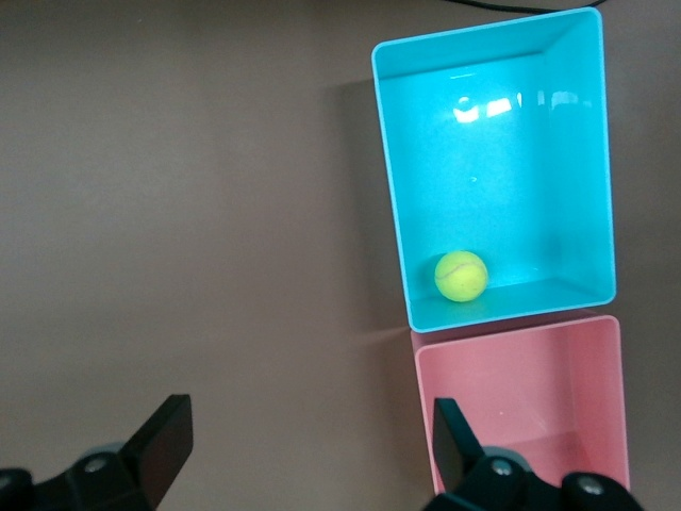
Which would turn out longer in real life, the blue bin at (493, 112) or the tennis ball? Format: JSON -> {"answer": "blue bin"}
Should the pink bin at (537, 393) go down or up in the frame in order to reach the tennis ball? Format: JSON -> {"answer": "up"}
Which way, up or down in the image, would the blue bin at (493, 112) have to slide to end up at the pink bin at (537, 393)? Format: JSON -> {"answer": "down"}
